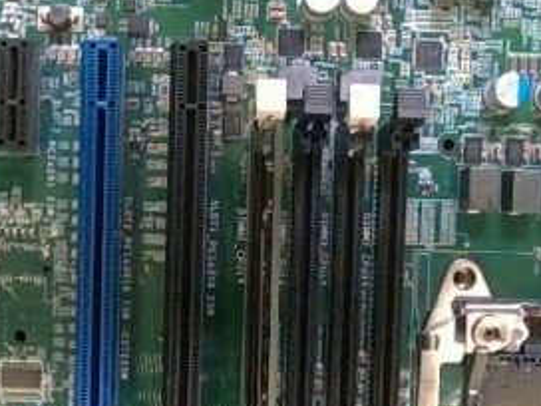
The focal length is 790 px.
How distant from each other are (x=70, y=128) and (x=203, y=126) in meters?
0.03

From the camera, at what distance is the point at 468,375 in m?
0.19

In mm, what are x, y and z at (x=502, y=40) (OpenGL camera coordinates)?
(55, 39, -196)

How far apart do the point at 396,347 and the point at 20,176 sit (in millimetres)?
98

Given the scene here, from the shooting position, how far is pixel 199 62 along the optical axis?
0.18m

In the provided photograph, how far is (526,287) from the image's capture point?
0.20 metres

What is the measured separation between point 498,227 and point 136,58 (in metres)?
0.10

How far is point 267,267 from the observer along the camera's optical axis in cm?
18.7

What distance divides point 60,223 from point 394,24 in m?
0.09

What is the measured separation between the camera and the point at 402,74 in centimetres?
19.3

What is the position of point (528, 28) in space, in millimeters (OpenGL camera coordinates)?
(61, 41, -197)

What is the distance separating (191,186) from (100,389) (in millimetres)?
51

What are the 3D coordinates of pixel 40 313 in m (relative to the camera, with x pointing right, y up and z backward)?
(-0.055, -0.026, -0.182)

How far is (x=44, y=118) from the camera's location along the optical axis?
18.4 cm

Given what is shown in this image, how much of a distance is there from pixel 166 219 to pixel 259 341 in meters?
0.04

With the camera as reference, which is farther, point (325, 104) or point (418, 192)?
point (418, 192)

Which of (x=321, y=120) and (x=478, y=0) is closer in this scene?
(x=321, y=120)

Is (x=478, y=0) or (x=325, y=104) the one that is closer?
(x=325, y=104)

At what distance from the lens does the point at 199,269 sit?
183 millimetres

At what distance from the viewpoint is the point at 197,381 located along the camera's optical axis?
0.596ft

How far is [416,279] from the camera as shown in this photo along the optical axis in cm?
19.2
